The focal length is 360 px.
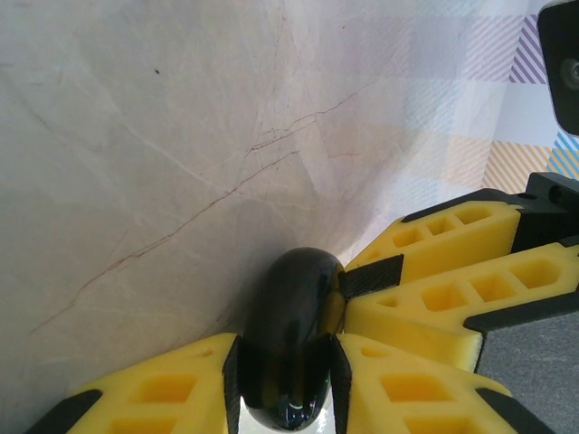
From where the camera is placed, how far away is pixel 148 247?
0.069 metres

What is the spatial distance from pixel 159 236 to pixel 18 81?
0.112 feet

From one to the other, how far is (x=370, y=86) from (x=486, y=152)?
42.2 cm

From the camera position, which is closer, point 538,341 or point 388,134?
point 538,341

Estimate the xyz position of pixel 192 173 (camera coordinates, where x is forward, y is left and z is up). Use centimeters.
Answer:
(7.3, 1.9, 0.9)

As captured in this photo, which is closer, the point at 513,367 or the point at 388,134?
the point at 513,367

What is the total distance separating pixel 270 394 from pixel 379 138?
110 millimetres

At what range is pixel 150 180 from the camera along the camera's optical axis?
65mm

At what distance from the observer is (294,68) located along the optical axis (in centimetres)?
9.1

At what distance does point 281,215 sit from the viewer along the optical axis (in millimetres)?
104

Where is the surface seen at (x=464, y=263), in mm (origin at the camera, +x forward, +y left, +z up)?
(120, -61, -15)

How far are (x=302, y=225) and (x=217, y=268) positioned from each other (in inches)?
1.50

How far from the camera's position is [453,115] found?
10.06 inches

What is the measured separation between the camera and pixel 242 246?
0.093m

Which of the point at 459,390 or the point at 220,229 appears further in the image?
the point at 220,229

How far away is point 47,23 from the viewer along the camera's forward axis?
46mm

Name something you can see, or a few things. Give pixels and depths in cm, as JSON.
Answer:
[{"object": "glossy black charging case", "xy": [289, 348], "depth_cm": 8.3}]

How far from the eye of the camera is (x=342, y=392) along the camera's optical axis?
78 millimetres
